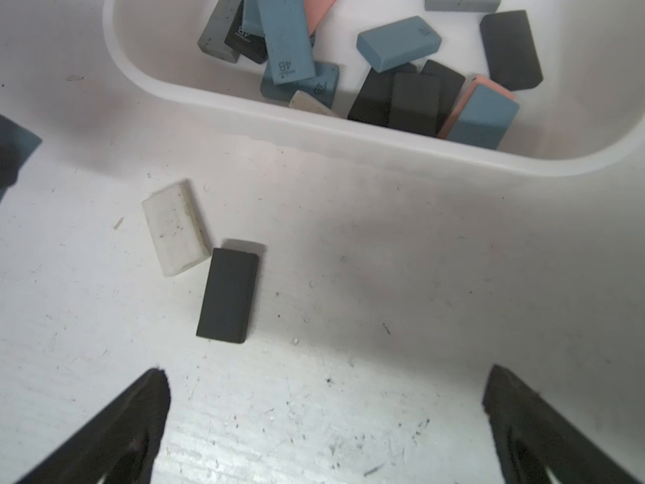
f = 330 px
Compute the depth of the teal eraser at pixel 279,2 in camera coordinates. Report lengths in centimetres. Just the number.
17.9

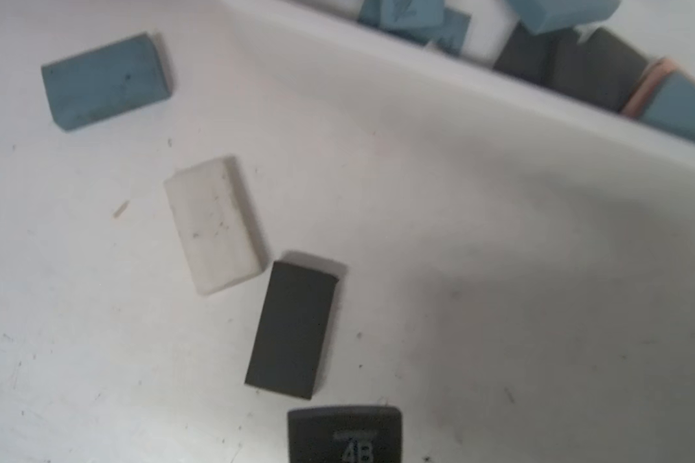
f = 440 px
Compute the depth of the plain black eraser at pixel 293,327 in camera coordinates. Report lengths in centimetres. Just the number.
16.1

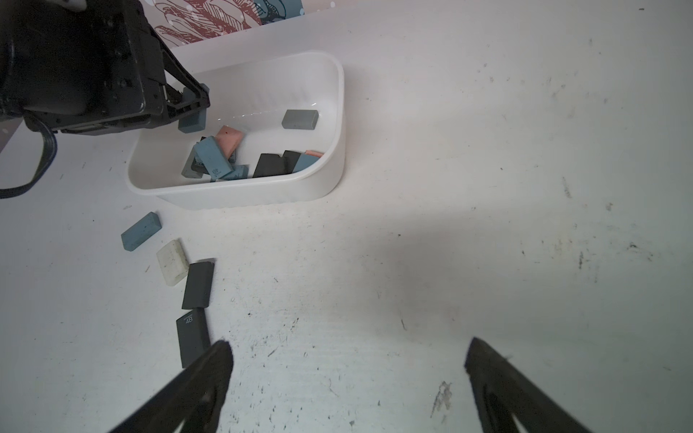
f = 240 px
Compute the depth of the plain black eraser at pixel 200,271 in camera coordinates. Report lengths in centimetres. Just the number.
26.2

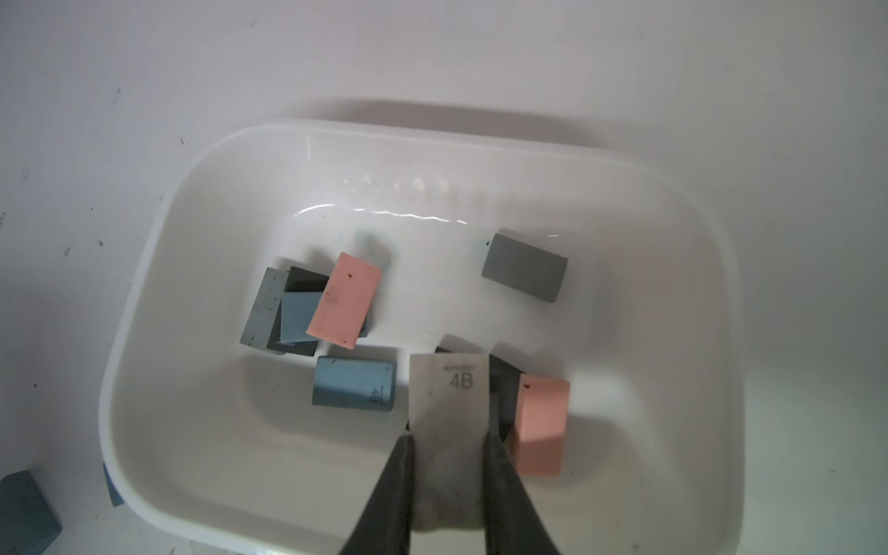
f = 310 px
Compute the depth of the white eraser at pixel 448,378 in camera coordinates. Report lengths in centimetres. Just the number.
9.6

